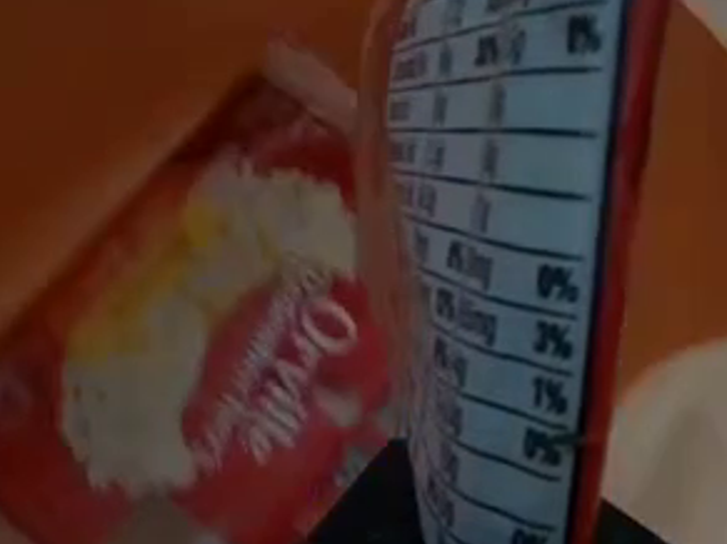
The distance from the camera to the spot at pixel (151, 260) is 0.258 m.
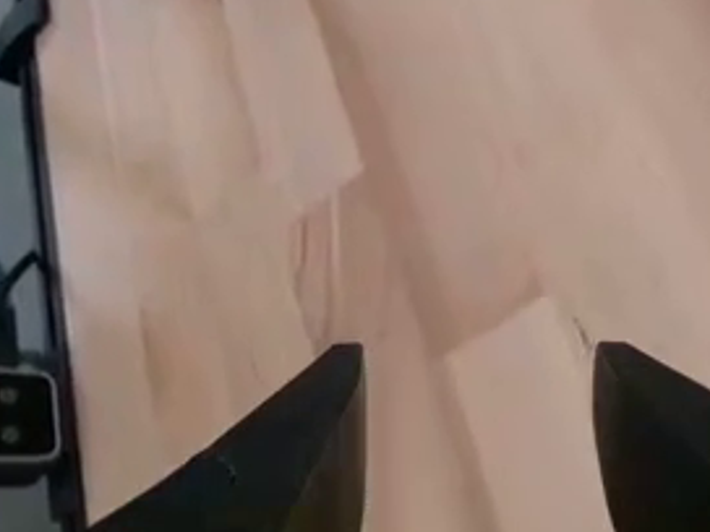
The distance from the camera to the spot at pixel (507, 3) is 0.270 m.
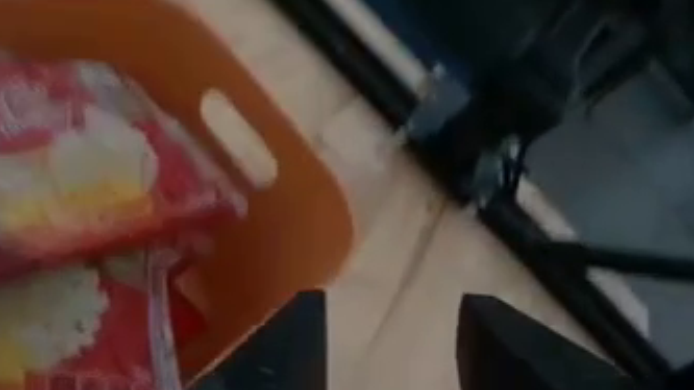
The distance from the camera to the spot at pixel (67, 174) is 0.259 m.
